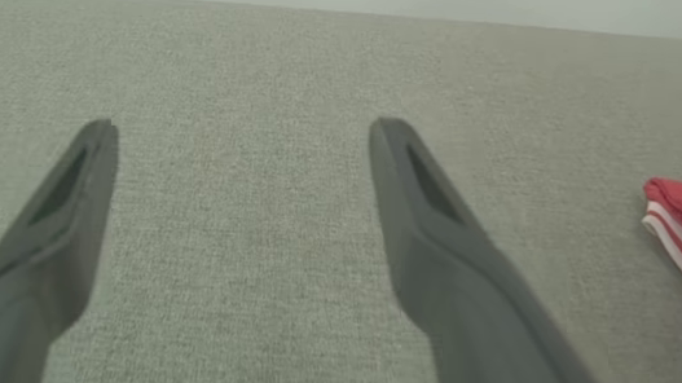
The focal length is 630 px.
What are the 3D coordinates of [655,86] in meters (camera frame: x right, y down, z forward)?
(0.186, -0.064, 0.398)

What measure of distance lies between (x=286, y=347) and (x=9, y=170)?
0.151m

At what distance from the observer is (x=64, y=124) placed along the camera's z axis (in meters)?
0.294

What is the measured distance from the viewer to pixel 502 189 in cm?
29.2

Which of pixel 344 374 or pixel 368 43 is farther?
pixel 368 43

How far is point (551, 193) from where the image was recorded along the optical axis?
294 mm

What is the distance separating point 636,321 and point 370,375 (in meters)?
0.102

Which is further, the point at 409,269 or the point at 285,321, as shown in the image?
the point at 285,321

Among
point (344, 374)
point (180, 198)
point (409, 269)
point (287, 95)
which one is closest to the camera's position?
point (409, 269)

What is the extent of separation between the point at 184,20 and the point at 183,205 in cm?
20.2

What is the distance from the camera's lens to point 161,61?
35.5cm

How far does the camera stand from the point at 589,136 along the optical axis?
1.103 feet

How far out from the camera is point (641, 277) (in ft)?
0.865

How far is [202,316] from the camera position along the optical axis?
0.729 feet

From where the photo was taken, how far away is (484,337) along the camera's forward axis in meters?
0.077

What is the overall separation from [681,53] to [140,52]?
14.38 inches

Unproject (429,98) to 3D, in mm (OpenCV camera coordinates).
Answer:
(47, -51, 347)

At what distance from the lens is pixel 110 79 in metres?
0.332

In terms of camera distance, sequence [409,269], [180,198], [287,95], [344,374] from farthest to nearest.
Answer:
1. [287,95]
2. [180,198]
3. [344,374]
4. [409,269]

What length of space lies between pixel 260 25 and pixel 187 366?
0.269 metres

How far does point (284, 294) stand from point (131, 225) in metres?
0.069

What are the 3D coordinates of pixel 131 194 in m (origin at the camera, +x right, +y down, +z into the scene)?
(-0.089, 0.002, 0.261)

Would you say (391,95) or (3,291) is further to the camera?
(391,95)
